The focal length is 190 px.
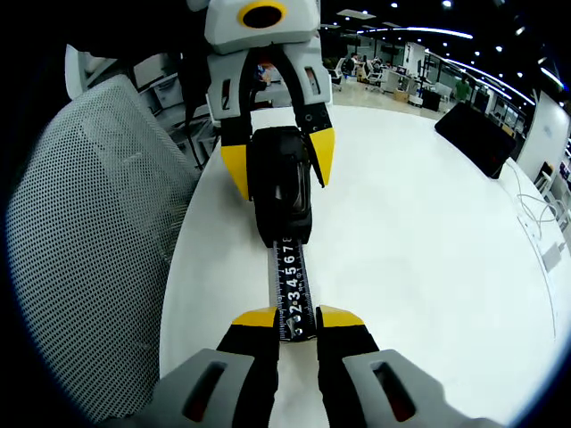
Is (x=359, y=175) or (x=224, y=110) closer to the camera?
(x=224, y=110)

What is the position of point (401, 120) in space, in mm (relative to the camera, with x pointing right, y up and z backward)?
(292, 265, -395)

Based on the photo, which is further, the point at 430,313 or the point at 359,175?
the point at 359,175

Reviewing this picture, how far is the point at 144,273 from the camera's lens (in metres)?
0.144

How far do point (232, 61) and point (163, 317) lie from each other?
219 millimetres

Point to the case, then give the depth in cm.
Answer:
(278, 183), 12.9 cm

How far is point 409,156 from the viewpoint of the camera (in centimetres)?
27.0

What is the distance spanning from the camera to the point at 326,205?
19.9 cm

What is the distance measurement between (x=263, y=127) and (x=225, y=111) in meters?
0.253

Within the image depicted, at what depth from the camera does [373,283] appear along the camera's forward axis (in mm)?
141

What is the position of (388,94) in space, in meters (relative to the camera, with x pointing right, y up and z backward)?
(2.127, 2.772, -3.139)

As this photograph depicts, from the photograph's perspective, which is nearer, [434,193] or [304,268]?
[304,268]

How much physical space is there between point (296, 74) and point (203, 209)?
171 millimetres

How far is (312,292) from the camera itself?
14.0cm

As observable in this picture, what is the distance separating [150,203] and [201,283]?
115mm

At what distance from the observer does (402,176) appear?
232 mm

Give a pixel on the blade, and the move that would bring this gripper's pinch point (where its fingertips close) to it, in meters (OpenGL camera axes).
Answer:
(290, 283), offset (-0.006, 0.017, -0.001)

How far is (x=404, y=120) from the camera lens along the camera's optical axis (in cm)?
39.7

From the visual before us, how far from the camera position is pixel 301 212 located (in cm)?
14.0
